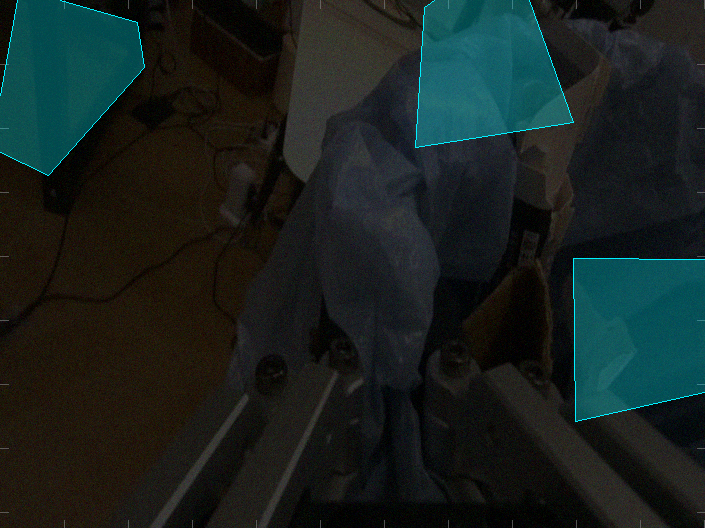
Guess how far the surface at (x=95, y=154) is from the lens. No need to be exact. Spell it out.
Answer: one hundred twenty-one centimetres
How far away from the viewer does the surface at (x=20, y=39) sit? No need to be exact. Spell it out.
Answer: one hundred thirty-four centimetres
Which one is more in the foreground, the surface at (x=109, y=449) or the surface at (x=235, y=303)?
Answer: the surface at (x=109, y=449)
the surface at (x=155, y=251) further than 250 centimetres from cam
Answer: no
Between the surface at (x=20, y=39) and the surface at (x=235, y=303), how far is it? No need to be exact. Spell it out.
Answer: one hundred sixteen centimetres
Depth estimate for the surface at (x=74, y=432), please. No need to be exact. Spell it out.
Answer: seventy-eight centimetres
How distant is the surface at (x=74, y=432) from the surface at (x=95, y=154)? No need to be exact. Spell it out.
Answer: seventy-six centimetres
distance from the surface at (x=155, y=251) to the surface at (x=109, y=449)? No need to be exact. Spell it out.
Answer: forty-eight centimetres
